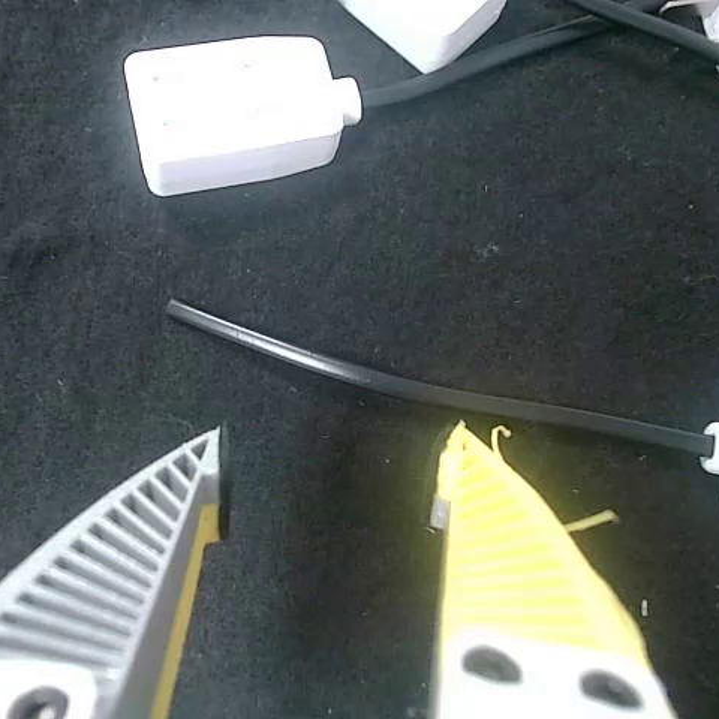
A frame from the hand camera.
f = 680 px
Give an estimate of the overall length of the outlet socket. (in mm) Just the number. 55
